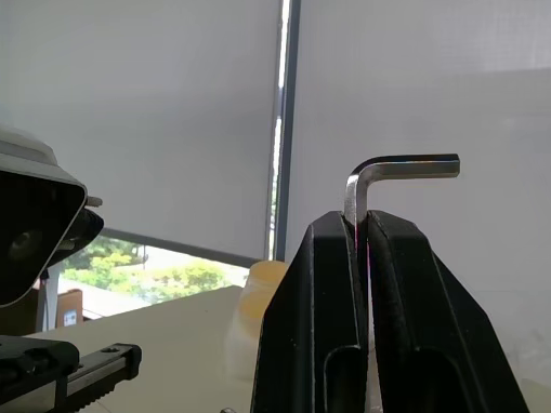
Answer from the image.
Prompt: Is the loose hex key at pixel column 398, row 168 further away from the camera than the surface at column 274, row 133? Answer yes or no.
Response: no

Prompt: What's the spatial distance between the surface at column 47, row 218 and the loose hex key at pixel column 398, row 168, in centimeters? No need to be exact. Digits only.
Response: 10

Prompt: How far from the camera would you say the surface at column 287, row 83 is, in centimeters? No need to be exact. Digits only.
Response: 87

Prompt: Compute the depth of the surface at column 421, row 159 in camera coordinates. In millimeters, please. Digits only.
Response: 99

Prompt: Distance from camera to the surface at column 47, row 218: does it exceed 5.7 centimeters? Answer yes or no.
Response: yes

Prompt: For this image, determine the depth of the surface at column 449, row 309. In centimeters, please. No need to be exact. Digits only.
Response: 6

